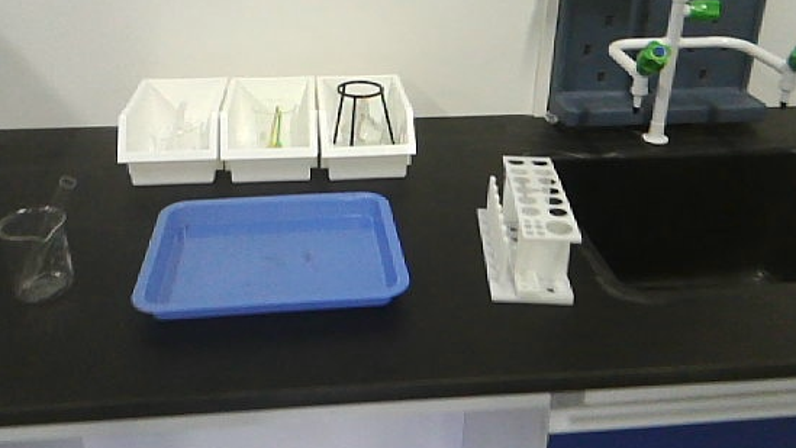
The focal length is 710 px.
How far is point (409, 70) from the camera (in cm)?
140.7
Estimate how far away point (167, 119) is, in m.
1.33
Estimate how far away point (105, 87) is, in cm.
138.8
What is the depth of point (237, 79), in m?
1.34
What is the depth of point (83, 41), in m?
1.35
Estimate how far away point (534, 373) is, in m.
0.80
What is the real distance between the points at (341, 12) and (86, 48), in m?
0.49
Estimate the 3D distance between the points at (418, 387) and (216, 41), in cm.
80.9
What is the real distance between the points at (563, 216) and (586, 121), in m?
0.53
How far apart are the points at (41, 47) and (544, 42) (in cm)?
96.1
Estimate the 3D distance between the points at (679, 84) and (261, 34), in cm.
83.5
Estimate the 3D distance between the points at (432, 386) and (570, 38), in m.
0.81
